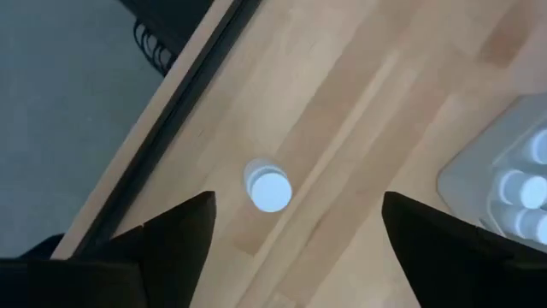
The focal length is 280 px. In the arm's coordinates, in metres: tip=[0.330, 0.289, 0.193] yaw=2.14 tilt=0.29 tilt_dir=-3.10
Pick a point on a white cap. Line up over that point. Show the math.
White cap: pixel (267, 180)
Where the gripper would land: (259, 156)
Offset right in the image ~ 0.001 m
Offset up in the image ~ -0.014 m
Image right, in the arm's axes = (cos(yaw), sin(yaw)) = (cos(2.14), sin(2.14)) = (-0.539, 0.842)
Image up, in the arm's axes = (-sin(yaw), cos(yaw)) = (-0.842, -0.539)
Move = offset right * image right + offset up * image up = 0.001 * (-0.539, 0.842) + (-0.014) * (-0.842, -0.539) = (0.011, 0.008) m
Goal = tip + move = (0.330, 0.289) + (0.011, 0.008) = (0.341, 0.297) m
Distance to move = sqrt(0.011**2 + 0.008**2) = 0.014 m
Lined up before moving (within 0.02 m)? 0.014 < 0.02, so yes
